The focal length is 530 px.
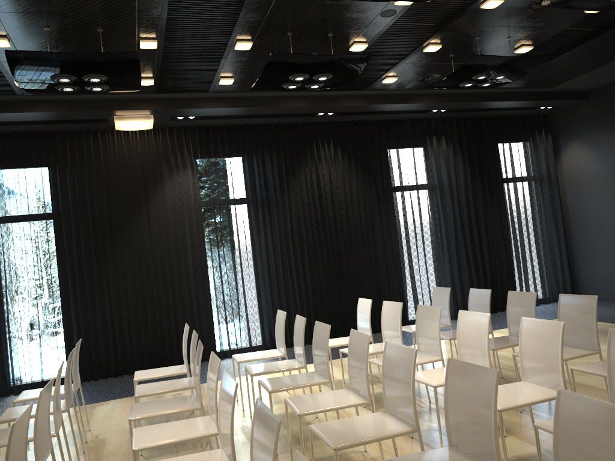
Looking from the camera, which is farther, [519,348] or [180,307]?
[180,307]

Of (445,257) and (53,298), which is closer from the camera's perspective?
(53,298)

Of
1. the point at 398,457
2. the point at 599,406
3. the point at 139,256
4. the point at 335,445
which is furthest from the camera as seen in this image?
the point at 139,256

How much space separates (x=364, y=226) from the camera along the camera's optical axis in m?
8.60

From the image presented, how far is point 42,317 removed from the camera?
23.1 feet

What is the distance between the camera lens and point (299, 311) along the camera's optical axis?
26.6 feet

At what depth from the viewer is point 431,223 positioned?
29.2 feet

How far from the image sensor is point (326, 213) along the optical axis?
8.37 metres

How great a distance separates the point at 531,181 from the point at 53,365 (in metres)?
8.26

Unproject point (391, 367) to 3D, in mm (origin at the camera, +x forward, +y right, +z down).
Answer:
(3076, 487, 789)

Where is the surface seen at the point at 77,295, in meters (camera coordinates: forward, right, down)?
(7.32, -3.17, 0.89)

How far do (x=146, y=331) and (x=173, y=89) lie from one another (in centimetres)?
336

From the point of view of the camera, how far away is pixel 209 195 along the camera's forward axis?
310 inches

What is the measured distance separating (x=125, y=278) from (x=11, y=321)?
4.92 feet

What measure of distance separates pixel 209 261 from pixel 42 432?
4.84 metres

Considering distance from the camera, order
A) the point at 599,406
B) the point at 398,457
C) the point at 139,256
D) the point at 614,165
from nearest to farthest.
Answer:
the point at 599,406, the point at 398,457, the point at 139,256, the point at 614,165

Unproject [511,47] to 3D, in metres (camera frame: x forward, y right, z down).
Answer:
(6.57, 2.52, -2.26)

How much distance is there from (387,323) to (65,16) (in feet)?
13.2

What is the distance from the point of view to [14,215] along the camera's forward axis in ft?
23.1

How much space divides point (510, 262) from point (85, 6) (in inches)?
303

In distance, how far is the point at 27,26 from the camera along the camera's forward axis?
15.2 feet

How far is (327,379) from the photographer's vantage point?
4.09m

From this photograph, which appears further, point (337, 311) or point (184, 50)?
point (337, 311)
